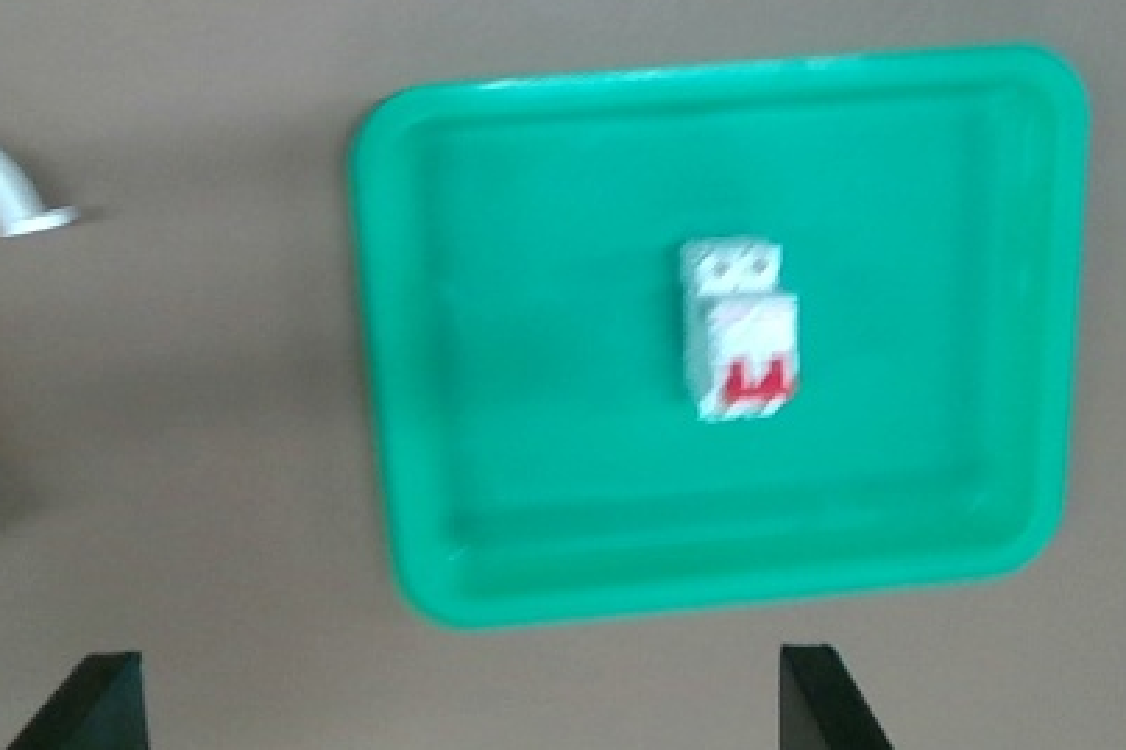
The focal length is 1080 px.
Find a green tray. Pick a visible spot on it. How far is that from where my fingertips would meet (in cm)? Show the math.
Where the fingertips would meet: at (462, 667), depth ≈ 16.4 cm
Green tray: at (561, 486), depth ≈ 54.6 cm
Forward = object depth - fingertip depth = 54.6 - 16.4 = 38.2 cm
Right of the fingertips ≈ 2.5 cm
Down from the fingertips ≈ 4.7 cm
Total distance = √(forward² + right² + down²) = √(38.2² + 2.5² + 4.7²) = 38.6 cm
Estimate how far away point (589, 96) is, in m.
0.477
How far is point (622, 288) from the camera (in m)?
0.522
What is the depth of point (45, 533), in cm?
53.1
